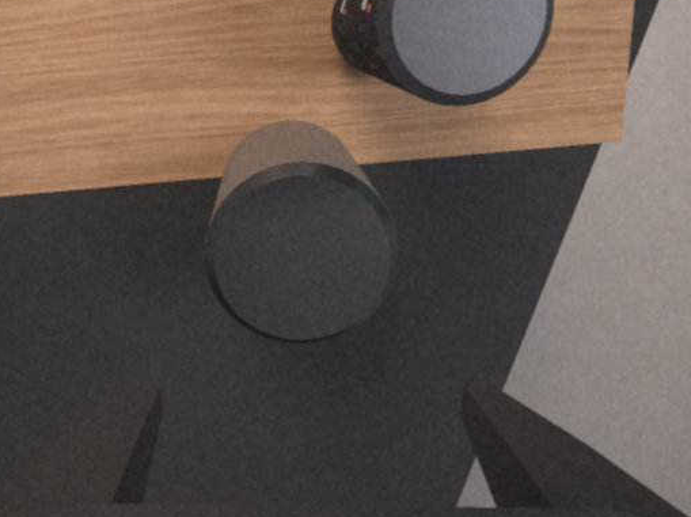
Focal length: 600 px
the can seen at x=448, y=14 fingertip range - 0.116 m.
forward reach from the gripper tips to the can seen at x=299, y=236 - 0.091 m.
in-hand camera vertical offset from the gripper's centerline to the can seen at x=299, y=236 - Up 0.008 m.
